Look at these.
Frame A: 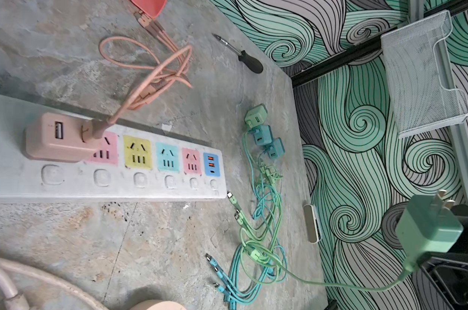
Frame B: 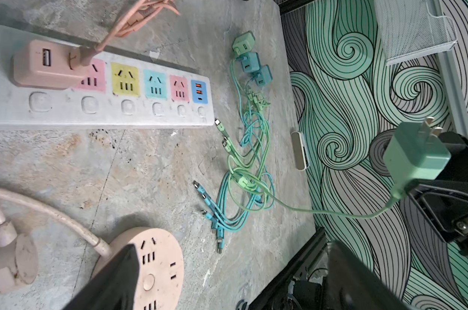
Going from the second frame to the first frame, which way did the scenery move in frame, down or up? down
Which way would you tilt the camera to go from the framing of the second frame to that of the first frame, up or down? up
